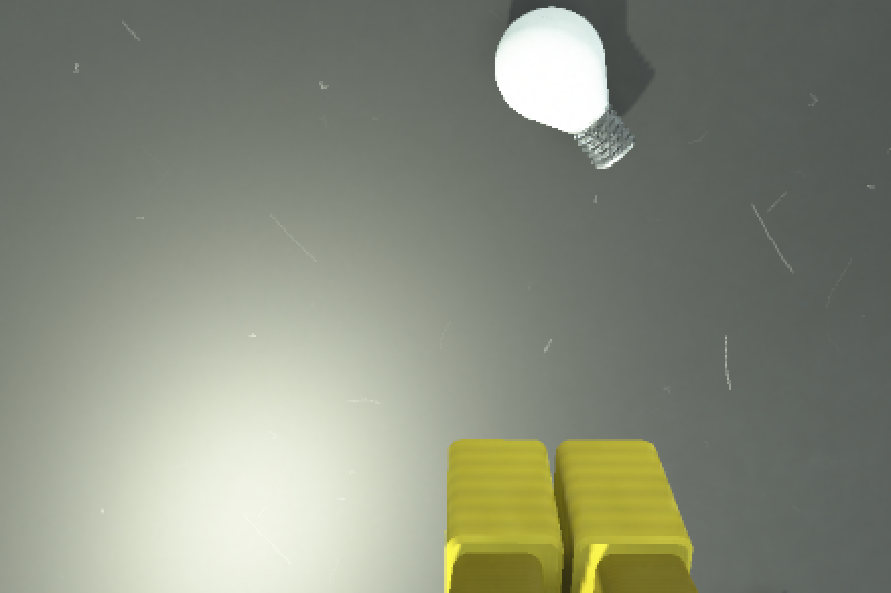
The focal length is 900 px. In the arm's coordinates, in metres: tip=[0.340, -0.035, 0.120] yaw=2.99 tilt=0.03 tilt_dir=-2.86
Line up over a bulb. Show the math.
Bulb: at (563, 80)
Spot straight below the gripper: (473, 146)
Offset right in the picture ≈ 0.022 m
Offset up in the picture ≈ 0.024 m
Picture right, in the arm's axes = (cos(yaw), sin(yaw)) = (cos(2.99), sin(2.99)) = (-0.989, 0.151)
Picture up, in the arm's axes = (-sin(yaw), cos(yaw)) = (-0.151, -0.989)
Move = offset right * picture right + offset up * picture up = 0.022 * (-0.989, 0.151) + 0.024 * (-0.151, -0.989) = (-0.025, -0.020) m
New position = tip + move = (0.340, -0.035) + (-0.025, -0.020) = (0.315, -0.055) m
Length of the move = sqrt((-0.025)^2 + (-0.020)^2) = 0.032 m
Already lined up (within 0.02 m)? 0.032 >= 0.02, so no
